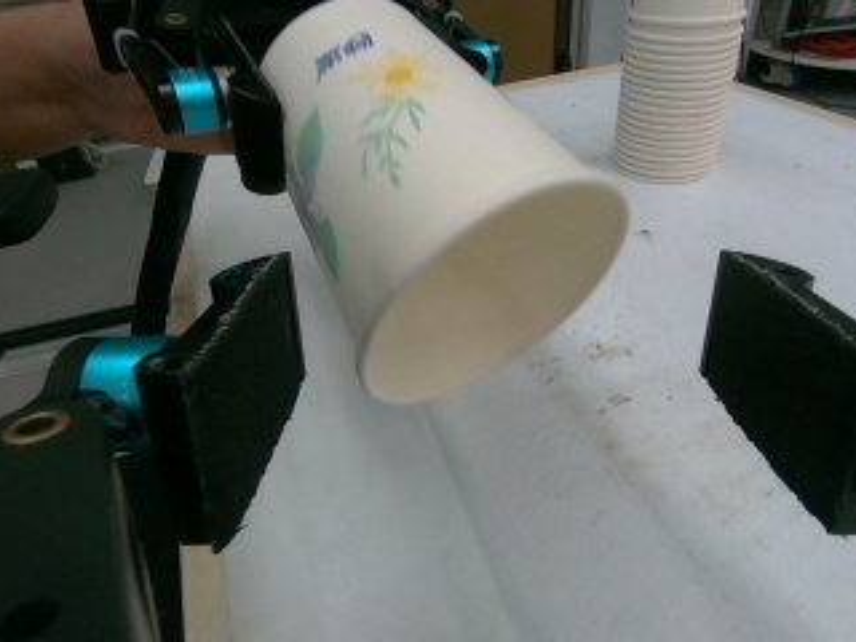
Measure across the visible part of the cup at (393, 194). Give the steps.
Actual size ≈ 5.6 cm
Opposite edges: (306, 228), (546, 137)
Size in the image = √((546 − 306)² + (228 − 137)²) = 257 px
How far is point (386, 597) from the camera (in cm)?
18.3
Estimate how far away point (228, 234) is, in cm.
38.4
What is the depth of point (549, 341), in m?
0.276
